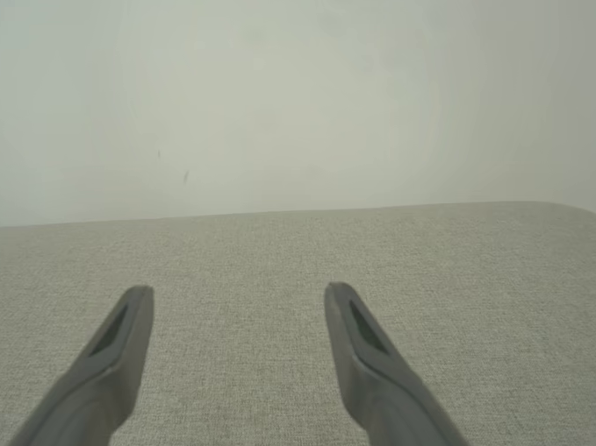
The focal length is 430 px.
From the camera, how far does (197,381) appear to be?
8.77 inches

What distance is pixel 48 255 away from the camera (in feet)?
1.194

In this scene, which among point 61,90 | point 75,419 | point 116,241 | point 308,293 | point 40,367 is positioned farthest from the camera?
point 61,90

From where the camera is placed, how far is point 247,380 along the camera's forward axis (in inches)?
8.80

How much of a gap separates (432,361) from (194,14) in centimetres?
48.9

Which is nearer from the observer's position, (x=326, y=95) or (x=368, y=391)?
(x=368, y=391)

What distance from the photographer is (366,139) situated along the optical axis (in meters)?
0.600

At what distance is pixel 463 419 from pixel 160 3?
54.6 cm

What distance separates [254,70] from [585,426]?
1.647 feet

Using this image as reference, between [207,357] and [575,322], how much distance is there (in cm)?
23.2

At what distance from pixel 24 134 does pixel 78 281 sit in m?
0.371

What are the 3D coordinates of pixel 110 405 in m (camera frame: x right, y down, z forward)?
(-0.035, 0.034, 0.073)

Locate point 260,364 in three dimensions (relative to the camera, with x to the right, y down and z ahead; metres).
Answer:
(-0.021, 0.081, 0.234)

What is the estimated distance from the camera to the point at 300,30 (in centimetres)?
55.2

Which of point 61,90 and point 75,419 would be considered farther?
point 61,90

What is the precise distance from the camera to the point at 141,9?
533 mm

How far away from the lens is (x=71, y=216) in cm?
61.6

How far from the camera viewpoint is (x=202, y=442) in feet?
0.620

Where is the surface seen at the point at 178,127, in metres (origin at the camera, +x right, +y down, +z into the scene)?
(-0.160, -0.128, 0.583)

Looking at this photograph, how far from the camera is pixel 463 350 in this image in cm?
24.9

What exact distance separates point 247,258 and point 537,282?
21.8 cm

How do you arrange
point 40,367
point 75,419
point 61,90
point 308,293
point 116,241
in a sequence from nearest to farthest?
point 75,419, point 40,367, point 308,293, point 116,241, point 61,90

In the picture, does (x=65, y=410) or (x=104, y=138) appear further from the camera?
(x=104, y=138)
